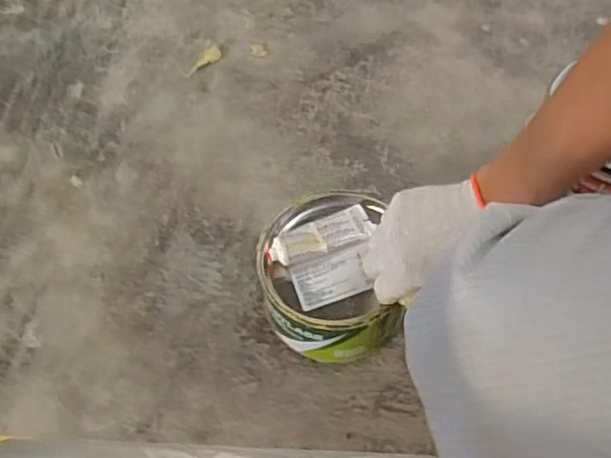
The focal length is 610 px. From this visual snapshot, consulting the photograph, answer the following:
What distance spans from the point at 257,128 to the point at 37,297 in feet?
1.122

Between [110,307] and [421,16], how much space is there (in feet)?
1.946

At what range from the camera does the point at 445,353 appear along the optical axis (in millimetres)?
299

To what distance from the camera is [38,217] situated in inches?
29.66

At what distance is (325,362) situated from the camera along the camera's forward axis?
64.4cm

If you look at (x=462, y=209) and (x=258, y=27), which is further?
(x=258, y=27)

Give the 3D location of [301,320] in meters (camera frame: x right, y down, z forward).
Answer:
(-0.004, 0.085, 0.571)

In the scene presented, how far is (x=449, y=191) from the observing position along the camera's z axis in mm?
508

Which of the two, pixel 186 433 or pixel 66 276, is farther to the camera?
pixel 66 276

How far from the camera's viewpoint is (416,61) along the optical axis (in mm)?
857

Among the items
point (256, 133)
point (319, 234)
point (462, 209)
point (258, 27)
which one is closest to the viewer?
point (462, 209)

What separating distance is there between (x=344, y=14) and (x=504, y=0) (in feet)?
0.759

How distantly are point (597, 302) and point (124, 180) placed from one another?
0.623m

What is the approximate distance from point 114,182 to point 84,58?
8.86 inches

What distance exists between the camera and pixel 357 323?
0.566m

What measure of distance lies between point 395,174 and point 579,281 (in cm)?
48.8

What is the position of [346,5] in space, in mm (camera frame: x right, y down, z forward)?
(60, -328, 918)

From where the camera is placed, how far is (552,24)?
876mm

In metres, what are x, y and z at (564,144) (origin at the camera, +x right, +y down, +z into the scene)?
(0.176, -0.057, 0.424)

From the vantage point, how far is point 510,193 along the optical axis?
460mm

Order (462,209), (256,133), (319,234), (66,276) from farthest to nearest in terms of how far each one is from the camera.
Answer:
(256,133), (66,276), (319,234), (462,209)

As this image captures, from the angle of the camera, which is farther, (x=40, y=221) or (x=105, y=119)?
(x=105, y=119)

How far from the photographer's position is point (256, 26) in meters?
0.906
